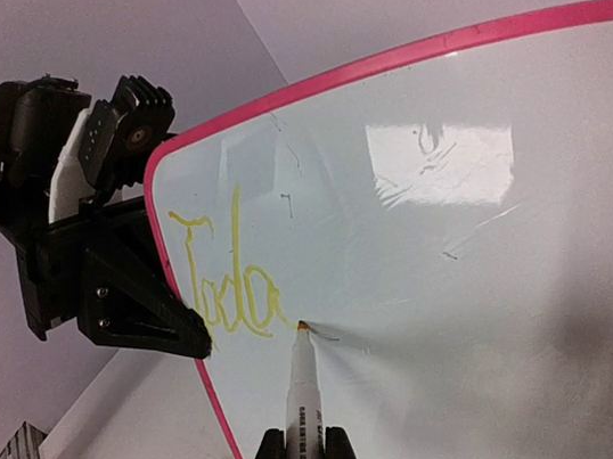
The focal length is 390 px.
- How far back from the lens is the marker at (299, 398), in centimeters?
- Looks like 10.8 cm.
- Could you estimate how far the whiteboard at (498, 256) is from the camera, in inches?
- About 3.8 in.
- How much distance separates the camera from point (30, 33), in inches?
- It's 16.2 in away.
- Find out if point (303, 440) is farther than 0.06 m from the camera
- yes
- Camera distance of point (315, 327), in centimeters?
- Around 13.9 cm.
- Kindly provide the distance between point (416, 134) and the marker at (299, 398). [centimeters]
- approx 8.2 cm
